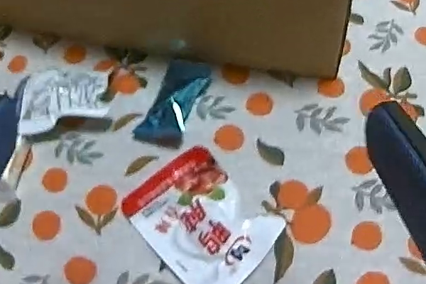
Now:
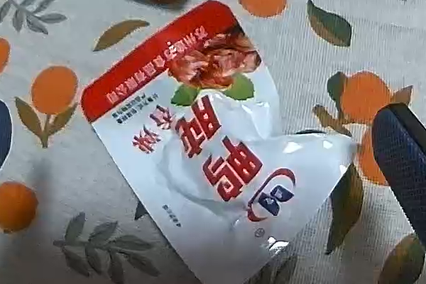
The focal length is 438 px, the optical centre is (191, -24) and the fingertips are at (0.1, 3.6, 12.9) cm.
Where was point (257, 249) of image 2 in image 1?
[232, 280]
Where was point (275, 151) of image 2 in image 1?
[238, 226]
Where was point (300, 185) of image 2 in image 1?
[254, 244]
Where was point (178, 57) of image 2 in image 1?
[180, 177]
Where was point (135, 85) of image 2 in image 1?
[155, 195]
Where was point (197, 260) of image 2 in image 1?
out of view
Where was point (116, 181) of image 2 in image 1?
[147, 250]
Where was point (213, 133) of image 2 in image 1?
[202, 219]
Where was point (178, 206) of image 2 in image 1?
[185, 261]
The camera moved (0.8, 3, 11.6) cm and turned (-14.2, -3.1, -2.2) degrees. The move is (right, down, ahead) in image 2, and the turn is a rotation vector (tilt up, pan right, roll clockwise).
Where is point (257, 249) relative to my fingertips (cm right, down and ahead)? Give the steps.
Match in image 1: (232, 280)
Lens distortion: too large to triangulate
Depth ≈ 11.8 cm
Right of the camera ≈ 2.1 cm
Down from the camera ≈ 8.6 cm
Offset = (right, down, depth) - fingertips = (2.1, 8.6, 11.8) - (0.1, 3.6, 12.9) = (2.0, 5.0, -1.1) cm
Would the fingertips close on that exact spot? no
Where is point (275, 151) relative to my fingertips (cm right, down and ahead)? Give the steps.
Match in image 1: (238, 226)
Lens distortion: too large to triangulate
Depth ≈ 12.8 cm
Right of the camera ≈ 2.7 cm
Down from the camera ≈ 5.5 cm
Offset = (right, down, depth) - fingertips = (2.7, 5.5, 12.8) - (0.1, 3.6, 12.9) = (2.6, 1.9, -0.1) cm
Would the fingertips close on that exact spot? maybe
